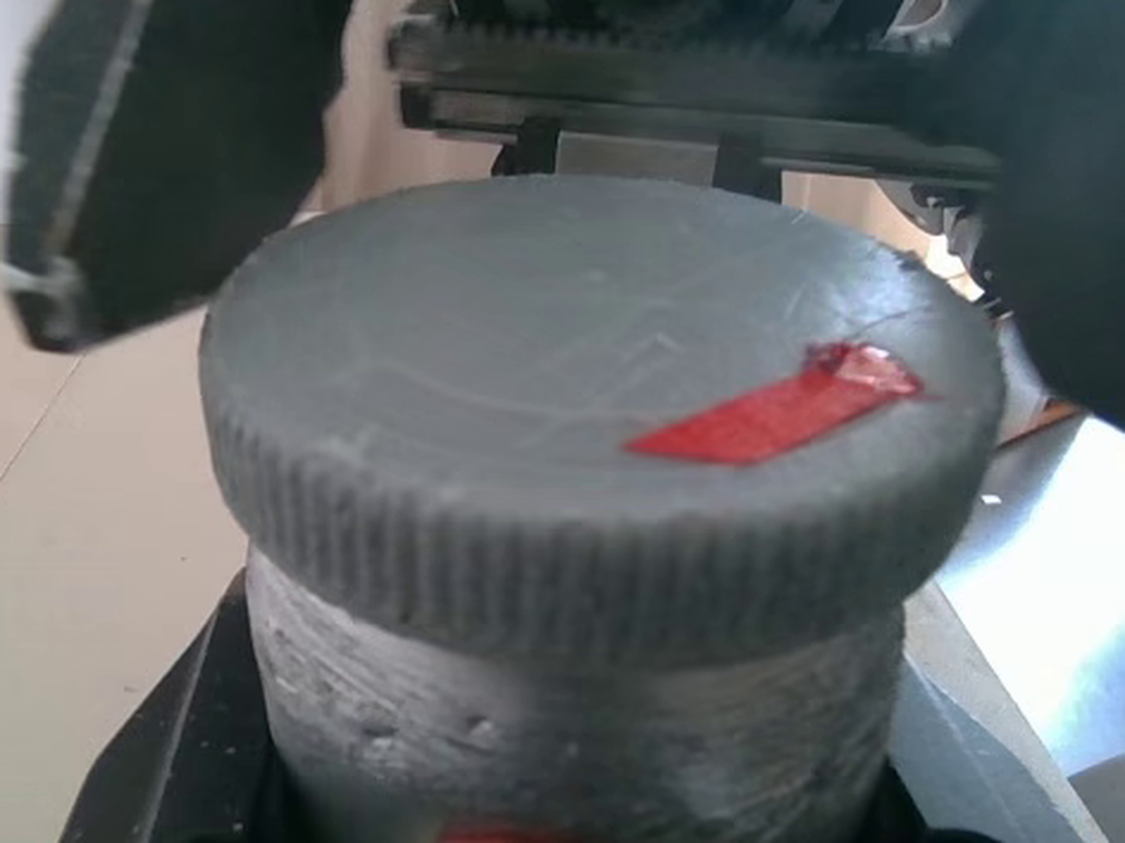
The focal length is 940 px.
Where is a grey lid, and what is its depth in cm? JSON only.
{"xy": [532, 539], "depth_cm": 5.1}
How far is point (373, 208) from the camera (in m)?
0.070
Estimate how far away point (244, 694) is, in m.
0.069
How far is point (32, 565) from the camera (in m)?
0.363
